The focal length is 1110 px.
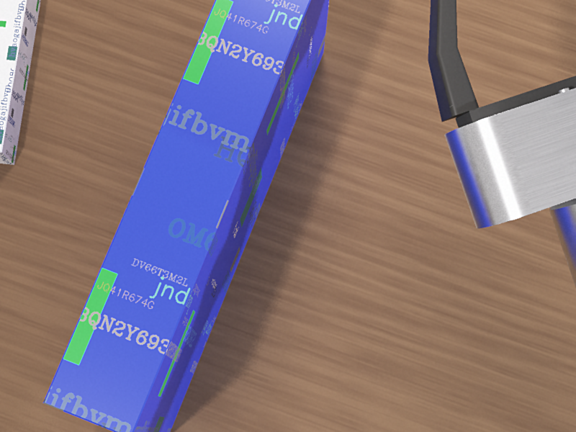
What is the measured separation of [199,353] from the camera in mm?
790

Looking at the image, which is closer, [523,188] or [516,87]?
[523,188]

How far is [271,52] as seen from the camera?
2.100ft

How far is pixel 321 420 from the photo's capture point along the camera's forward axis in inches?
31.30

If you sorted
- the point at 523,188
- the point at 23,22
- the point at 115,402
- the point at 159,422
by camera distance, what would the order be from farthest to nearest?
the point at 23,22 → the point at 159,422 → the point at 115,402 → the point at 523,188

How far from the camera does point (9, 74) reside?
80.2 cm

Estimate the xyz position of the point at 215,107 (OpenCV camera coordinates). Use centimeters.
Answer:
(-4.1, -6.2, 63.4)

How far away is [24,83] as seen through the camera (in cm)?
83.2

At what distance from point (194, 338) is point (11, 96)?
0.232 meters

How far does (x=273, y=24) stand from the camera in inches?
25.33

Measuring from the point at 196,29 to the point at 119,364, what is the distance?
0.332 m

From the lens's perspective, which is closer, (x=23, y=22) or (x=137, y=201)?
(x=137, y=201)

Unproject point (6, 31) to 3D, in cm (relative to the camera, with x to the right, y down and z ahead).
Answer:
(-20.4, -13.4, 80.8)

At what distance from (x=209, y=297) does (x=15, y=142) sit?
218mm

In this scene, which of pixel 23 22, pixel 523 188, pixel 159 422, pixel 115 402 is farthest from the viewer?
pixel 23 22

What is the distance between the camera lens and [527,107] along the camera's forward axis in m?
0.500

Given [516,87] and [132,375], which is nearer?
[132,375]

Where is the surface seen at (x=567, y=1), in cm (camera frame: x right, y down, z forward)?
(21.5, -16.5, 85.7)

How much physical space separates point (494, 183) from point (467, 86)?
4.7 cm

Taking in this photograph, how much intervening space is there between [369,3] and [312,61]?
0.306ft

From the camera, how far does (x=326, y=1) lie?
2.398ft

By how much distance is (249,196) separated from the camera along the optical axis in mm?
720

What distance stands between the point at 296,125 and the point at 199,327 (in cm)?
19.1
